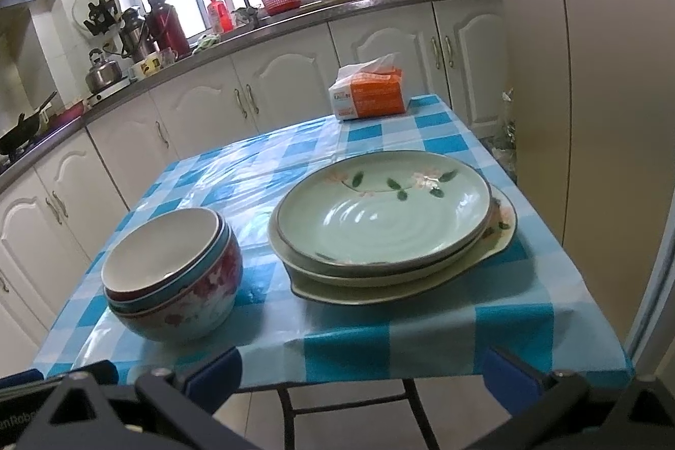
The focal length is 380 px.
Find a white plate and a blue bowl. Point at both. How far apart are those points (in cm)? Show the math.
White plate: at (390, 210), depth ≈ 31.6 cm
Blue bowl: at (189, 274), depth ≈ 24.7 cm
Offset across the image ≈ 15.3 cm
Depth offset = 31.6 − 24.7 = 6.9 cm
Distance = √(offset across the image² + depth offset²) = √(15.3² + 6.9²) = 16.8 cm
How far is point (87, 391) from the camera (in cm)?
6.5
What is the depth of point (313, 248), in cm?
28.7
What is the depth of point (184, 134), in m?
1.395
